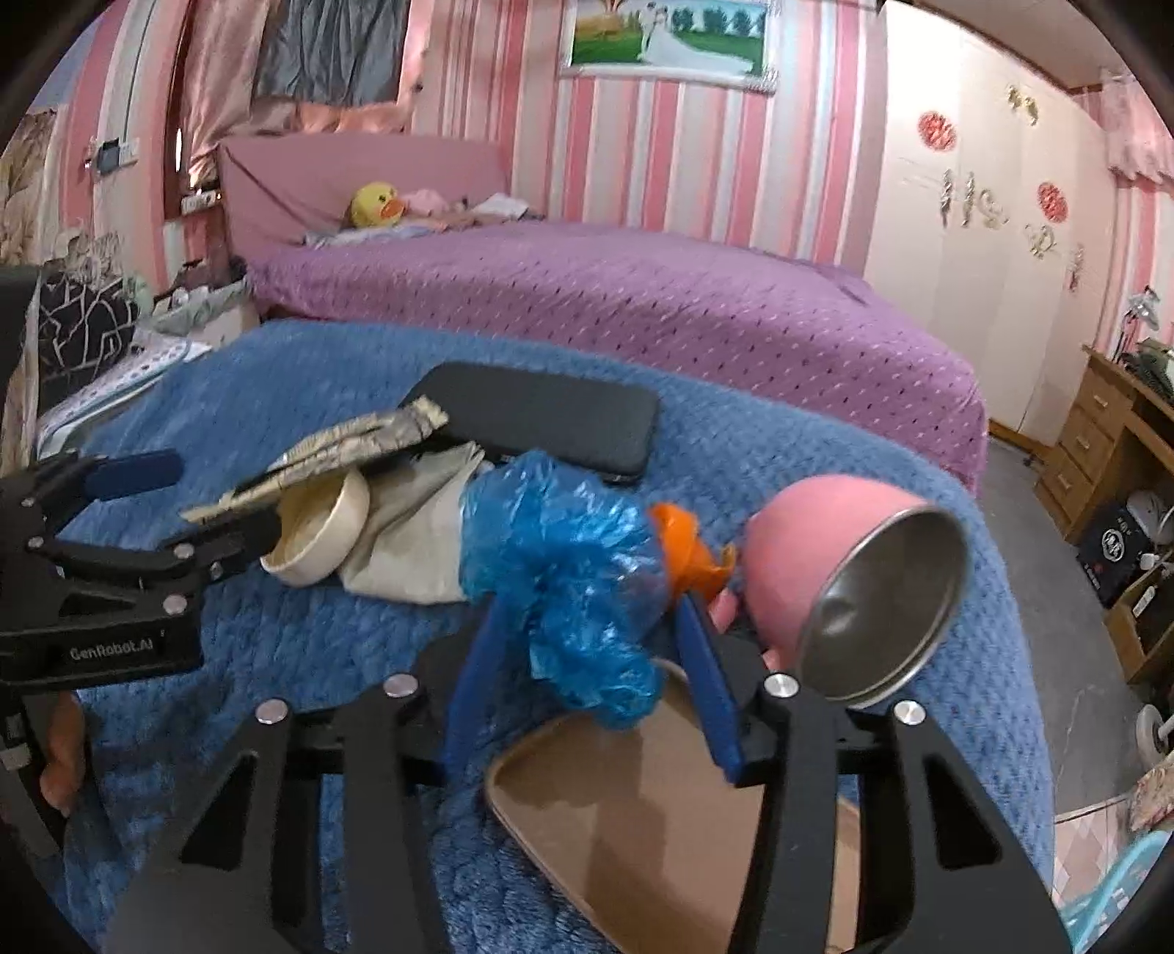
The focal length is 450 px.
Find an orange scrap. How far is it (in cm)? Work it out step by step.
Pixel: (687, 547)
Opposite edges: (686, 510), (710, 601)
Apparent span = √((710 − 686)² + (601 − 510)²) = 94 px
Real span ≈ 3.6 cm
Depth = focal length × real span ÷ apparent span = 450 × 3.6 ÷ 94 = 17.2 cm
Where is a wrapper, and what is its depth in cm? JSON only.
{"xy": [345, 456], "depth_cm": 15.9}
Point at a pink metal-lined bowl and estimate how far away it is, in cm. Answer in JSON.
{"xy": [866, 580], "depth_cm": 16.1}
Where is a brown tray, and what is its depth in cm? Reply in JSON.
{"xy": [661, 823], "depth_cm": 10.2}
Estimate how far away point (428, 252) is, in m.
1.100
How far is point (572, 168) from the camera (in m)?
2.370
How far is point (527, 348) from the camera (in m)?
0.336
